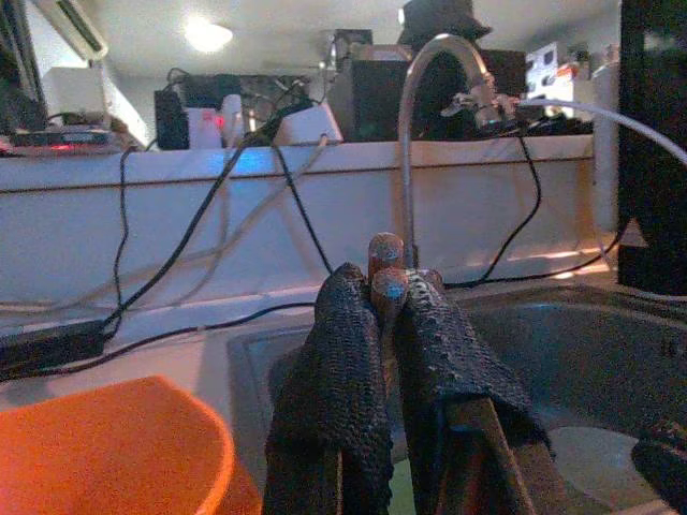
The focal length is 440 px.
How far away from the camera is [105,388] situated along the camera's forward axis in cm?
25.7

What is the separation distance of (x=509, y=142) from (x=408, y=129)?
0.611 feet

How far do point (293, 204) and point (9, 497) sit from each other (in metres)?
0.45

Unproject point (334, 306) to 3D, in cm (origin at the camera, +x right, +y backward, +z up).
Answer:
(-0.3, -8.2, -0.9)

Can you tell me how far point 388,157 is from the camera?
0.61m

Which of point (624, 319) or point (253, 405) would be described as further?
point (624, 319)

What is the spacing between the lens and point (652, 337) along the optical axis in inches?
20.25

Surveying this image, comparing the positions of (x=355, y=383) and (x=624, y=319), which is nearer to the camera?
(x=355, y=383)

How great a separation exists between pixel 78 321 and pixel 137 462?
1.251 ft

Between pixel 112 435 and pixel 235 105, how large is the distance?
44.2cm

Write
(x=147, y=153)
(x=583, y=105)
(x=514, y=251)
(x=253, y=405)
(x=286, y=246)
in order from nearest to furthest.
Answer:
(x=253, y=405), (x=583, y=105), (x=147, y=153), (x=286, y=246), (x=514, y=251)

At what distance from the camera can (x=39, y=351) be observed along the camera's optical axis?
0.47 meters

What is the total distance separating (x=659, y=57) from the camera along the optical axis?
545 millimetres

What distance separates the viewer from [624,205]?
0.61 metres

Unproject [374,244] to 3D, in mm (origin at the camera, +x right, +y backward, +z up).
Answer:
(5, -88, 3)

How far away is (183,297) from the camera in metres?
0.58

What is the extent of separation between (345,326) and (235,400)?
33.9 cm

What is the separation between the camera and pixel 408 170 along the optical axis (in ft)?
1.93

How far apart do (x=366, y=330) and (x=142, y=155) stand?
0.53 m

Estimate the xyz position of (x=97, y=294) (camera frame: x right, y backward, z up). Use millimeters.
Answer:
(-317, -536, -47)

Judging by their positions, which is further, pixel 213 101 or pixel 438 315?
pixel 213 101

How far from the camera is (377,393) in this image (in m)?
0.06

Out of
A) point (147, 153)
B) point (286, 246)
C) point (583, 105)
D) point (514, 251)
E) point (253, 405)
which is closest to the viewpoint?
point (253, 405)
